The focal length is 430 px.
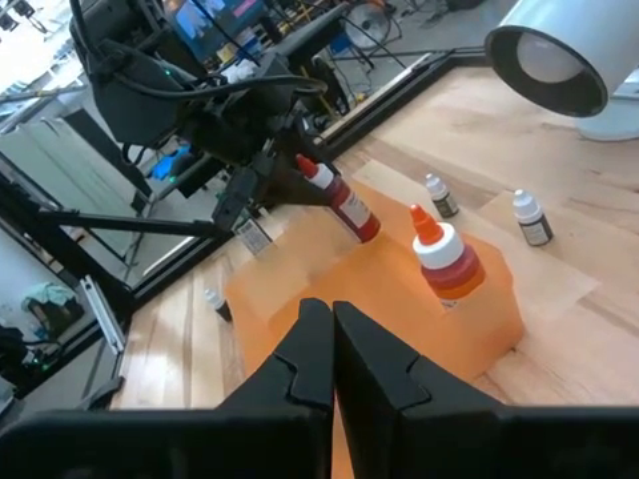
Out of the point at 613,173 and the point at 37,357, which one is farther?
the point at 37,357

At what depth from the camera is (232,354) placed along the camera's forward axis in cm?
48.5

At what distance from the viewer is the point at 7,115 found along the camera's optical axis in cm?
388.1

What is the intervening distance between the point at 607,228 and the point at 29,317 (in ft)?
14.254

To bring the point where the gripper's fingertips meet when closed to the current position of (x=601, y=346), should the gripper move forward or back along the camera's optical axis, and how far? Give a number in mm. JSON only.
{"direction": "forward", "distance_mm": 159}

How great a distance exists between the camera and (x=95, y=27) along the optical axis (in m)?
0.348

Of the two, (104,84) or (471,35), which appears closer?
(104,84)

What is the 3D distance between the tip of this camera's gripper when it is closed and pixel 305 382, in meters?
0.045

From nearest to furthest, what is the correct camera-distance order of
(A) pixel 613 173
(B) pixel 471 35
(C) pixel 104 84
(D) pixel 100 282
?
(C) pixel 104 84 < (A) pixel 613 173 < (D) pixel 100 282 < (B) pixel 471 35

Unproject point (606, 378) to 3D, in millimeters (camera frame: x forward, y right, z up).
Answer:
(253, 161, -79)

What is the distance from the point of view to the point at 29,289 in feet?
11.988

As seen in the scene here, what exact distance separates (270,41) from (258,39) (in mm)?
52

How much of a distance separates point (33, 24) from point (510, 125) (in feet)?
15.823

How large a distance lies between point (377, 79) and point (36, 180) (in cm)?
323.4

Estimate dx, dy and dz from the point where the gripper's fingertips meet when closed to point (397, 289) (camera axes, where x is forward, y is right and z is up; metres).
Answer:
(0.301, 0.069, -0.028)

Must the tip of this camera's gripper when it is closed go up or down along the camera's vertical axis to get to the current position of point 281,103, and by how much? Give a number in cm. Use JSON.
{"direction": "up", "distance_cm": 13.9}

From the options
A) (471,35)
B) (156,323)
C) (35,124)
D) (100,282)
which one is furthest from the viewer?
(35,124)

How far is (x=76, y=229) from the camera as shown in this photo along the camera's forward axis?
2.630 ft

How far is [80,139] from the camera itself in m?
4.307

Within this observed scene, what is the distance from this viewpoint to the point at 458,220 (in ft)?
1.435

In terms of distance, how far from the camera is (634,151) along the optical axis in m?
0.374

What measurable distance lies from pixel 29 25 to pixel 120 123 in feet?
15.659

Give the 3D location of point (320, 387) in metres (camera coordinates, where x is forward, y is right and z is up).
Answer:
(0.064, 0.000, -0.022)

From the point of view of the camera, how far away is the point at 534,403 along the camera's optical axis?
0.865 feet

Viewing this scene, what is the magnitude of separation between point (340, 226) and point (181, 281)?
1.251ft

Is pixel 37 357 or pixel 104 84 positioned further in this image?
pixel 37 357

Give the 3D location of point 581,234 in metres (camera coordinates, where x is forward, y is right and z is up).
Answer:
(0.340, 0.197, 0.003)
